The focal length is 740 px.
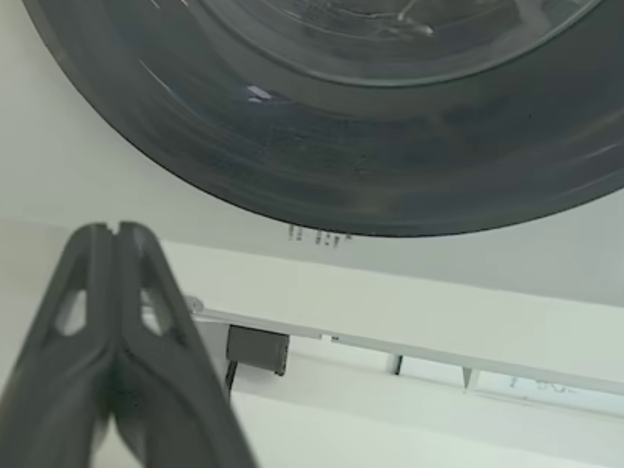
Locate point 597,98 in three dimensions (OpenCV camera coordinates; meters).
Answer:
(0.161, -0.080, 0.471)

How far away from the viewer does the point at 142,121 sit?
0.478 metres

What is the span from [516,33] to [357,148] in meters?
0.117

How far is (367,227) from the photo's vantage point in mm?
507

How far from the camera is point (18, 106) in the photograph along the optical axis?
0.518 metres

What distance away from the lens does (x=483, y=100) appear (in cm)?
48.3

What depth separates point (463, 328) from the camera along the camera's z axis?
1419 millimetres

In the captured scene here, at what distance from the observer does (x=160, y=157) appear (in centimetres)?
49.1

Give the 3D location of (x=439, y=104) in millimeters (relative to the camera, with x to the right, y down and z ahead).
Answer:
(78, -82, 489)

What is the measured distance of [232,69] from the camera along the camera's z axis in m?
0.492

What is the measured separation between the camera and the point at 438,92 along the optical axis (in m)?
0.491

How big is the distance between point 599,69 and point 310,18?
0.555 feet

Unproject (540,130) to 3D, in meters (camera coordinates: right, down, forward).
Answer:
(0.132, -0.063, 0.480)

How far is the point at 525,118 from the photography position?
1.574 feet

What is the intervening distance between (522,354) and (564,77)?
104.3 cm
